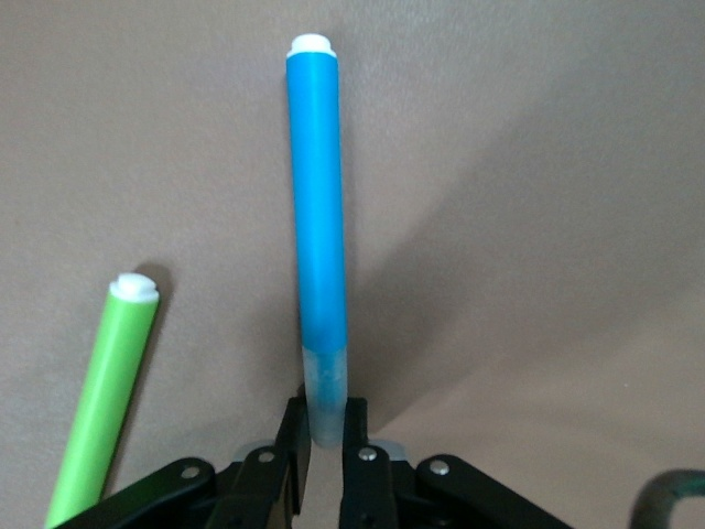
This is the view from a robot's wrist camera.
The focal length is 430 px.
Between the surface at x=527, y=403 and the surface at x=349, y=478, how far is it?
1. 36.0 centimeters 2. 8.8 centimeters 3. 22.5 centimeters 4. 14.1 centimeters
2
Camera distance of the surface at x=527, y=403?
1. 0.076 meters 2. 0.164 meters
2
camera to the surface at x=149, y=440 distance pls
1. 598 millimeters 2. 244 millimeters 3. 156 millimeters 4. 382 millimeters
3
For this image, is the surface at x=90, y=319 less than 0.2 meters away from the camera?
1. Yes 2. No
1
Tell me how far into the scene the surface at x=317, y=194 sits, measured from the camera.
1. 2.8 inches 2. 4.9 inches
2
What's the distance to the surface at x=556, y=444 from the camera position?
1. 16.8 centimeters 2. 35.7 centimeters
1
